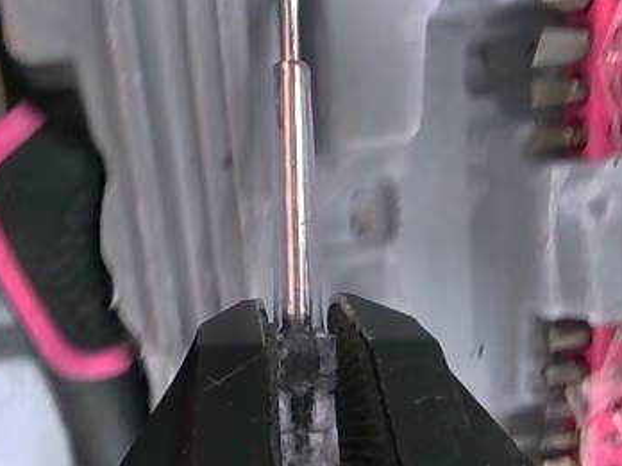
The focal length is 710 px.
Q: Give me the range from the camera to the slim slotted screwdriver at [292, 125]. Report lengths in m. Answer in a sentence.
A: The slim slotted screwdriver at [292, 125] is at a depth of 0.103 metres.
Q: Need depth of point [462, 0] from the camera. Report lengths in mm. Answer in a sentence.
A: Relative to the camera, point [462, 0] sits at a depth of 122 millimetres.
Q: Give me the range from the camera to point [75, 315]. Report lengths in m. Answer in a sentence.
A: The camera is separated from point [75, 315] by 0.105 metres.
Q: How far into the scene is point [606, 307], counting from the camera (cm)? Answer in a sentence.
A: From where the picture was taken, point [606, 307] is about 13.5 centimetres away.
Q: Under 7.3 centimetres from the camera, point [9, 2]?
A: no
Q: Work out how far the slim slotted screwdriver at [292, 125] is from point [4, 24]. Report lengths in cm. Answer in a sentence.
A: The estimated distance from point [4, 24] to the slim slotted screwdriver at [292, 125] is 4.3 centimetres.
